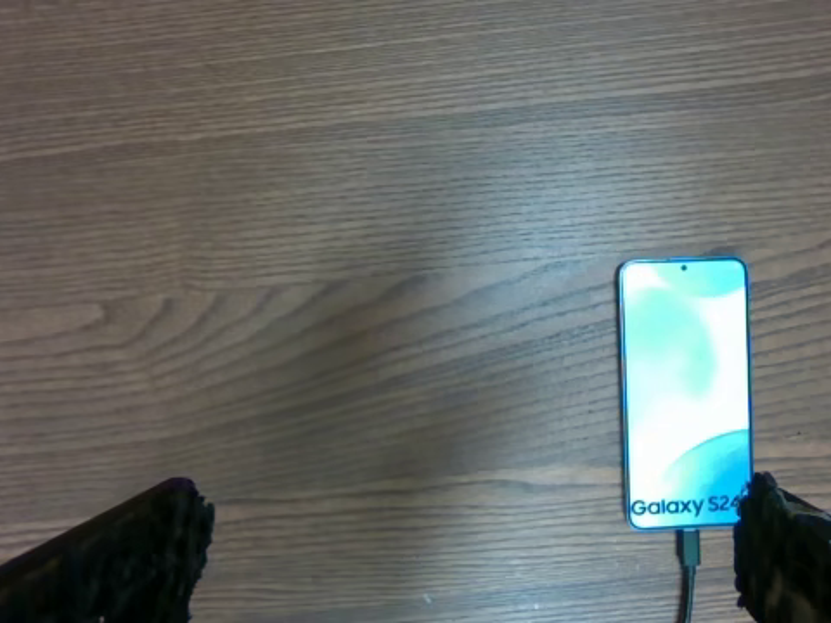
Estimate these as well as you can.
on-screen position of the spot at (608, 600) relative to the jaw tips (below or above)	below
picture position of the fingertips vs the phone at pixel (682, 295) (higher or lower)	lower
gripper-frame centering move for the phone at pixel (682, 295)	12 cm to the right, 6 cm down
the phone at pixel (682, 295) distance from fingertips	26 cm
